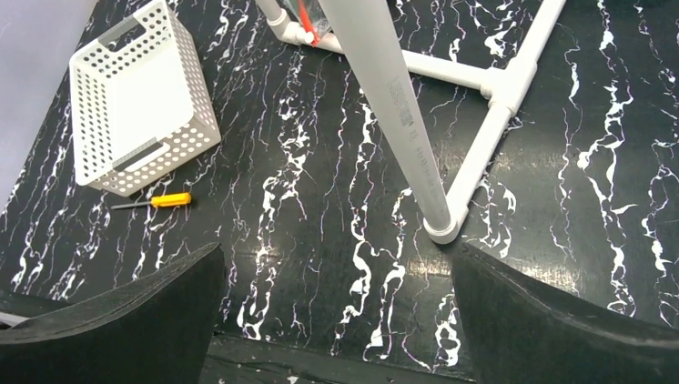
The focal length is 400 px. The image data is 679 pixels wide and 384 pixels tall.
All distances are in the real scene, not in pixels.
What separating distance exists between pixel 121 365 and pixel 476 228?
16.24 inches

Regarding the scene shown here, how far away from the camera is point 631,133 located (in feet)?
1.38

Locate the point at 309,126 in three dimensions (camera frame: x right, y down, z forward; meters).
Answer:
(-0.044, -0.095, 0.573)

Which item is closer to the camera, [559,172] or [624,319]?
[624,319]

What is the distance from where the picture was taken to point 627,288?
372 millimetres

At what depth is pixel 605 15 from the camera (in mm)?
482

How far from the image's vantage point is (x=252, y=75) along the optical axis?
2.132 ft

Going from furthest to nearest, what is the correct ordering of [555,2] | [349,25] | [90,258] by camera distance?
1. [90,258]
2. [555,2]
3. [349,25]

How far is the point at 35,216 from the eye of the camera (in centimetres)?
70.9

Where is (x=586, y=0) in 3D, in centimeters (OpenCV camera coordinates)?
(31.5, -24.4, 49.8)

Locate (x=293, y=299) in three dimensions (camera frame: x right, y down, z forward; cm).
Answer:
(-5.6, 13.2, 48.3)

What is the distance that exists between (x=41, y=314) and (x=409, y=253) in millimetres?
587

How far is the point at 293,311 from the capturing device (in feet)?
1.57

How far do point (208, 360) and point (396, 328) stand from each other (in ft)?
0.81

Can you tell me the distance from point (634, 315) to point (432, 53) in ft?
1.28

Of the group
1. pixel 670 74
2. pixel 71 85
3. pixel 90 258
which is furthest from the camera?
pixel 71 85

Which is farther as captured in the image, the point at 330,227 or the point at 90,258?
the point at 90,258

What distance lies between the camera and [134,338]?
8.4 centimetres

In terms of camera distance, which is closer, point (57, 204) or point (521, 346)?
point (521, 346)

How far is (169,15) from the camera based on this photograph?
649 mm

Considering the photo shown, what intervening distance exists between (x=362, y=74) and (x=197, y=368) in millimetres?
145

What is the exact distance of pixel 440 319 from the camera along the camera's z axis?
0.42 meters

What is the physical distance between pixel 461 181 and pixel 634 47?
26.2 cm
